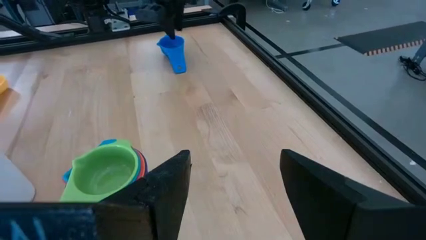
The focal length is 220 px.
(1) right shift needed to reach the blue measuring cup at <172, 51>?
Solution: no
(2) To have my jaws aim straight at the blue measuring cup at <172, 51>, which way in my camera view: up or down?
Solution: up
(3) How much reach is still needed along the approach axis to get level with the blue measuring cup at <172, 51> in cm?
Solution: 41.9 centimeters
